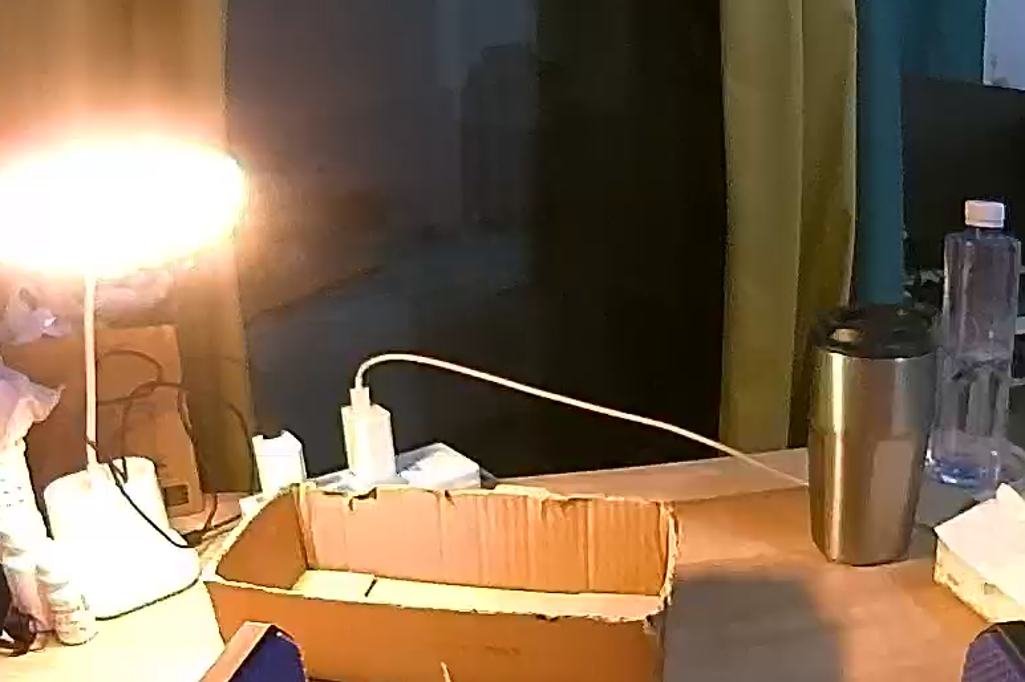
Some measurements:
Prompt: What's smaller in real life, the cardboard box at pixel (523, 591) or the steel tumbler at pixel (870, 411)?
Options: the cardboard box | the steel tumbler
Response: the steel tumbler

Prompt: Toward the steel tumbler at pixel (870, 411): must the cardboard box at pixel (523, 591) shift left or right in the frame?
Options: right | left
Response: right

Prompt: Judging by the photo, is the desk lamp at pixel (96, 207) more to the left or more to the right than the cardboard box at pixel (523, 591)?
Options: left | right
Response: left

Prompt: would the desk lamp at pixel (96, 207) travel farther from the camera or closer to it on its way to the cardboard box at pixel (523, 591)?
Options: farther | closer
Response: farther

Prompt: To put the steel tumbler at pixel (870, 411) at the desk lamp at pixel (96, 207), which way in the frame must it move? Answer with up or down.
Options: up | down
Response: up

